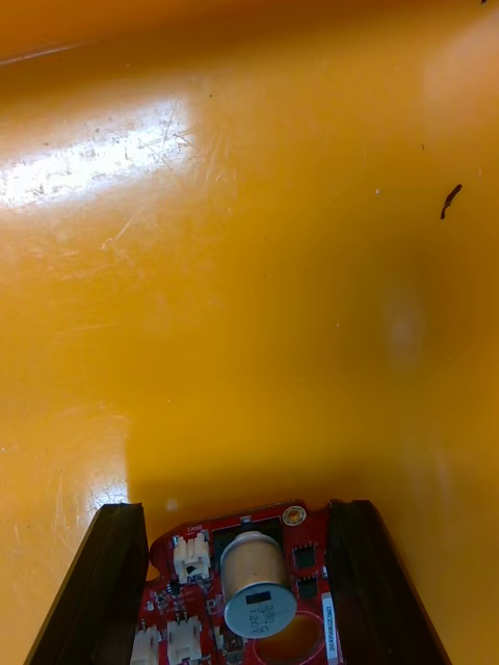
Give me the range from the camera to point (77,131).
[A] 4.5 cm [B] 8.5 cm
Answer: B
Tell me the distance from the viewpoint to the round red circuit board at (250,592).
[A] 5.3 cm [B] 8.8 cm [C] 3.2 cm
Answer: B
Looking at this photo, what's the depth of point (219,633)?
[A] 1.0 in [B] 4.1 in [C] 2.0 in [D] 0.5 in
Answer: B
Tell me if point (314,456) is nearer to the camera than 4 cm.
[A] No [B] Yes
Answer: A
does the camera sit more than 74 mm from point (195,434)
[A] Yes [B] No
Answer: A
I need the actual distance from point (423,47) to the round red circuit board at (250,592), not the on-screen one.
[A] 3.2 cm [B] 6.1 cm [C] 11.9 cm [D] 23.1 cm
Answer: C
